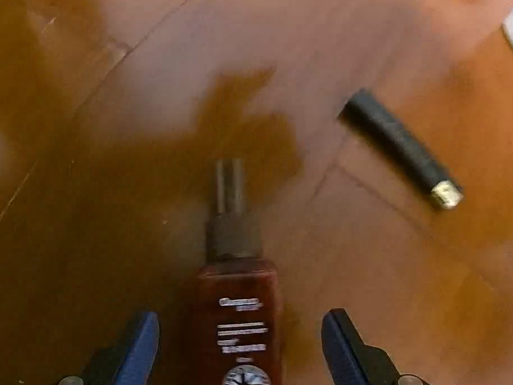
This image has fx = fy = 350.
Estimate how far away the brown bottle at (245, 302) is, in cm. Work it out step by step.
True size ~ 2.7 cm
Edge pixels: (195, 304), (280, 301)
Size in pixels = sqrt((280 - 195)**2 + (304 - 301)**2) = 85 px
Distance = focal length * true size / size in pixels = 350 * 2.7 / 85 = 11.1 cm
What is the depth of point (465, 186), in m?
0.174
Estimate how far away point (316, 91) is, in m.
0.175
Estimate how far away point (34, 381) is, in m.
0.136
